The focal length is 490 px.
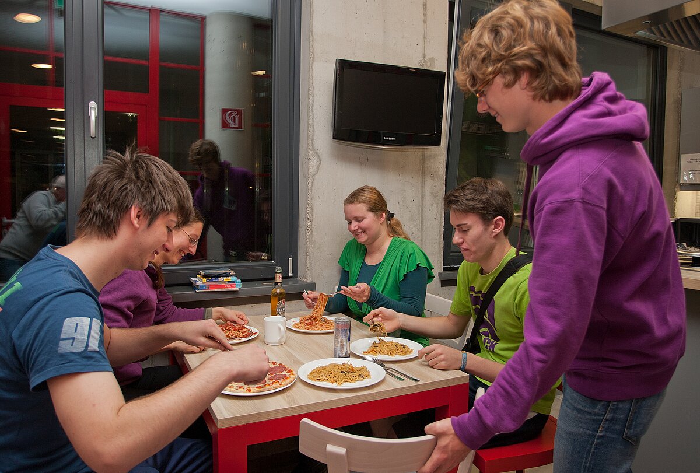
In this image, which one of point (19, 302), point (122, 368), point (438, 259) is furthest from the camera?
point (438, 259)

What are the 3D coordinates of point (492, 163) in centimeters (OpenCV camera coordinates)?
(120, -62, 412)

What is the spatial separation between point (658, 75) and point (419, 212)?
11.0 feet

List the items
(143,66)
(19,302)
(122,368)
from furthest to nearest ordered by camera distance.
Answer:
1. (143,66)
2. (122,368)
3. (19,302)

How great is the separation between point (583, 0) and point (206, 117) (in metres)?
3.43

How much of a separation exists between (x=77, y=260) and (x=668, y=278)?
1342 millimetres

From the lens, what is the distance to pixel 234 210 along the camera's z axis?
3174 millimetres

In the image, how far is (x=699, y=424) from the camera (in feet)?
7.16

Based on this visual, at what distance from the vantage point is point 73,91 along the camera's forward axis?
2.64 m

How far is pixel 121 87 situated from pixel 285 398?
2.18m

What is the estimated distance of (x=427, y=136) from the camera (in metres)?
3.38

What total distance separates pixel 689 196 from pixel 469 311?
4112 mm

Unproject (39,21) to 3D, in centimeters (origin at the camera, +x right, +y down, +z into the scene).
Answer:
(-163, -113, 257)

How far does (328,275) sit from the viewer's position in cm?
326

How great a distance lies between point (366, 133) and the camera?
10.4ft

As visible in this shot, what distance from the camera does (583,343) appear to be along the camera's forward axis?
3.70ft

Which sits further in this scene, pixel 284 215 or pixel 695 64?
pixel 695 64

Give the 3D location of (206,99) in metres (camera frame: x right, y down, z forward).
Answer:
(-0.89, -0.85, 3.03)

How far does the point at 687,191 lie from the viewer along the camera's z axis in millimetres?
4949

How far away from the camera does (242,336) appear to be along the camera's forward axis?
2.10 metres

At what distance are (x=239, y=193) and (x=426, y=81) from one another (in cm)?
148

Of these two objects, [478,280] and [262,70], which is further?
[262,70]

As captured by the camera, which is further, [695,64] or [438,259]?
[695,64]
